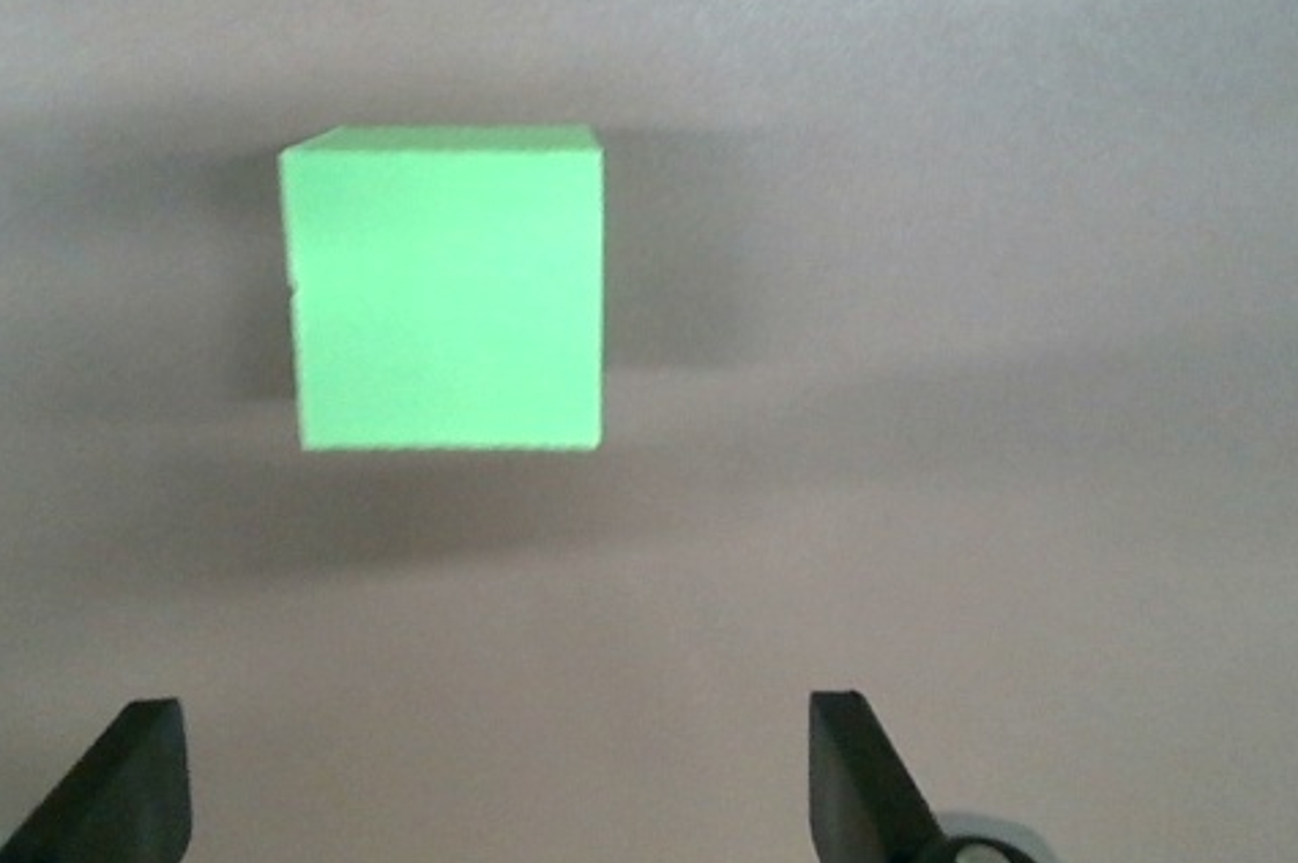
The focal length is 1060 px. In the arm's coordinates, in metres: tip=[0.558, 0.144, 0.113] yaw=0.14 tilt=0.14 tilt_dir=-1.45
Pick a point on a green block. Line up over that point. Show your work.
Green block: at (441, 244)
Where the gripper would land: (527, 434)
Offset right in the image ≈ -0.013 m
Offset up in the image ≈ 0.062 m
Image right, in the arm's axes = (cos(yaw), sin(yaw)) = (cos(0.14), sin(0.14)) = (0.990, 0.140)
Image up, in the arm's axes = (-sin(yaw), cos(yaw)) = (-0.140, 0.990)
Move = offset right × image right + offset up × image up = -0.013 × (0.990, 0.140) + 0.062 × (-0.140, 0.990) = (-0.022, 0.060) m
Goal = tip + move = (0.558, 0.144) + (-0.022, 0.060) = (0.536, 0.204) m
Distance to move = √((-0.022)² + 0.060²) = 0.064 m
Lined up to begin with (within 0.02 m)? 0.064 ≥ 0.02, so no
